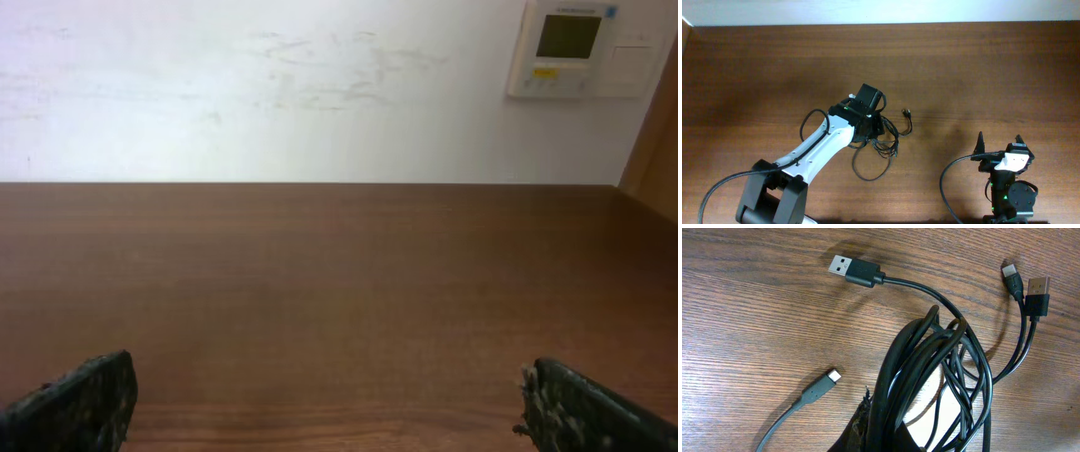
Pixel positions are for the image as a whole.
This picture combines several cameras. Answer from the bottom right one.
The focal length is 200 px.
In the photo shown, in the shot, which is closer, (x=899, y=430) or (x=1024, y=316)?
(x=899, y=430)

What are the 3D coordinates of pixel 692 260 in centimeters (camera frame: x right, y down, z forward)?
(-10.9, -4.6, 11.5)

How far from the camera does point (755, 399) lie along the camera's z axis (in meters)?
0.145

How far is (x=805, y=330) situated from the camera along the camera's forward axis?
0.457 ft

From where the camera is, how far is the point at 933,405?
0.594 ft

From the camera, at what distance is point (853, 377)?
15.7 centimetres

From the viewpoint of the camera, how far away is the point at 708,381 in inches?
5.28

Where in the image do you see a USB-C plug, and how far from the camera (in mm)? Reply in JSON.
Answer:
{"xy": [820, 389], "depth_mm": 150}

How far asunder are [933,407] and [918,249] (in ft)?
0.436

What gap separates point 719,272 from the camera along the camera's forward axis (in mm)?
119

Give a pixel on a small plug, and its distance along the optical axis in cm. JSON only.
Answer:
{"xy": [1011, 276], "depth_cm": 15.7}

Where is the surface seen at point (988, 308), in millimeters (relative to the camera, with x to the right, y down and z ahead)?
(88, -27, 166)

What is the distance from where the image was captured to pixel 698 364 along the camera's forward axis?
13.0 cm

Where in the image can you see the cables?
(917, 372)

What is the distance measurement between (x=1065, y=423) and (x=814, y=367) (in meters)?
0.282

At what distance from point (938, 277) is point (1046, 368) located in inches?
5.96

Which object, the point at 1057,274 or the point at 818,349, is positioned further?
the point at 1057,274

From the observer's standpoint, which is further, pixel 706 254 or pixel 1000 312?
pixel 1000 312

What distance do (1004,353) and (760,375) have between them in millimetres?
202

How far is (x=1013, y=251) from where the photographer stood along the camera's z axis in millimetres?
157
